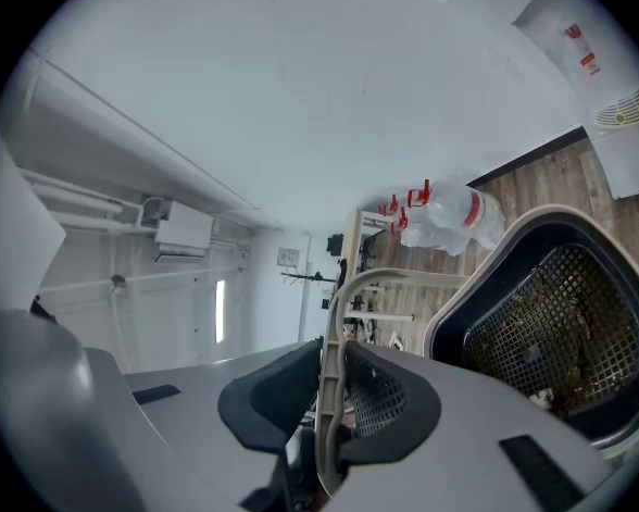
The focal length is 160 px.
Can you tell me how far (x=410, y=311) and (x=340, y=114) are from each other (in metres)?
1.618

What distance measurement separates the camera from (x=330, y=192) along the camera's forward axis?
1.509 meters

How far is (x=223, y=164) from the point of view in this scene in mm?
1200

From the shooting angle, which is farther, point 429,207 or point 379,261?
point 379,261

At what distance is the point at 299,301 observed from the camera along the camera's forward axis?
3.934m

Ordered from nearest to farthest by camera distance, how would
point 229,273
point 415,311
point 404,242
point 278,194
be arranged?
point 404,242
point 415,311
point 278,194
point 229,273

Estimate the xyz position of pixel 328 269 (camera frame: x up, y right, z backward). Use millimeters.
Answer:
(-315, 223, -3944)

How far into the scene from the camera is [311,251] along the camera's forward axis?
4007 mm

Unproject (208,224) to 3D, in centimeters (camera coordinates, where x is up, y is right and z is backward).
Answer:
(56.3, -197.8, -261.6)

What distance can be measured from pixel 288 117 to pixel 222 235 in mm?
3404

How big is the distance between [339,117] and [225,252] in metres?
3.815

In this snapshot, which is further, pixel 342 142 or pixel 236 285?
pixel 236 285

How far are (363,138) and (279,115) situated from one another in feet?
1.364

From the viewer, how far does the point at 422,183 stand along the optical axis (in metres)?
0.933

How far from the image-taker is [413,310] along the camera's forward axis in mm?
1344

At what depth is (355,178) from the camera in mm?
1135

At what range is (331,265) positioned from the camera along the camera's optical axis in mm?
3943

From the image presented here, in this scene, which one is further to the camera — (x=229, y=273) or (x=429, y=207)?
(x=229, y=273)

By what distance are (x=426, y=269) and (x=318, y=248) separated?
2.909 metres

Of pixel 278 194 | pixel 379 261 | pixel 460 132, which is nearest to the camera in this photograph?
pixel 460 132

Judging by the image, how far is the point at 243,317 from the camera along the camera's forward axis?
4068mm

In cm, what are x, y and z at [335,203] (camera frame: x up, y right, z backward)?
(58.7, 17.3, -178.9)

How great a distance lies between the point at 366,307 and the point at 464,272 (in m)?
2.034
